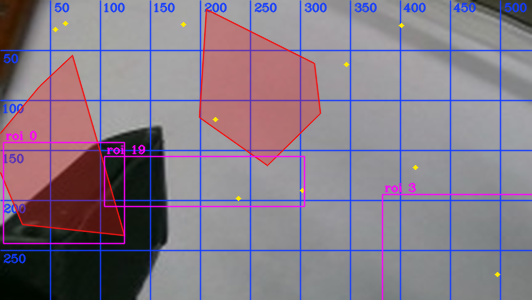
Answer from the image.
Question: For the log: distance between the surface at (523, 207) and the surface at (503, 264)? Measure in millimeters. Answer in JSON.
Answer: {"value_mm": 19}

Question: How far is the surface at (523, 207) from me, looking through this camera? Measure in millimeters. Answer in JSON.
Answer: {"value_mm": 148}

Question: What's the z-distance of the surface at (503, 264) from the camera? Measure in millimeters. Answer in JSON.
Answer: {"value_mm": 140}

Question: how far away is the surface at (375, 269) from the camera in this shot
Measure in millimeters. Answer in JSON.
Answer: {"value_mm": 146}

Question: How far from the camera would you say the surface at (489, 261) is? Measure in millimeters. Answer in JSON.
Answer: {"value_mm": 141}

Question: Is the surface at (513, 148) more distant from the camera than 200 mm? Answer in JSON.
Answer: {"value": false}

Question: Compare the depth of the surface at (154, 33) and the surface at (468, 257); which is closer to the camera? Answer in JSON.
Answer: {"value": "surface at (468, 257)"}

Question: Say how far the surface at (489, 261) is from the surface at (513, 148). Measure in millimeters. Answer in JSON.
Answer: {"value_mm": 39}

